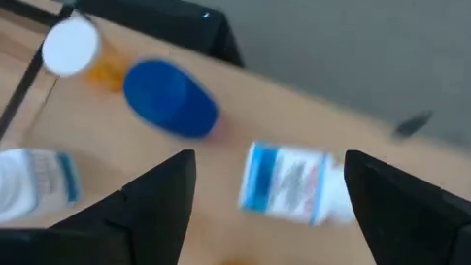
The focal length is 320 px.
In gripper terms, how much left/right and up/down until the tool tip points at the white bottle at pixel (16, 183)?

Left 16.4 centimetres / down 6.6 centimetres.

Please give the three-axis offset from the jaws to the white cap at pixel (70, 47).

Left 14.4 centimetres / up 1.6 centimetres / forward 14.4 centimetres.

Distance the end effector must still advance to draw level with the white bottle at pixel (16, 183)?

8.3 centimetres.

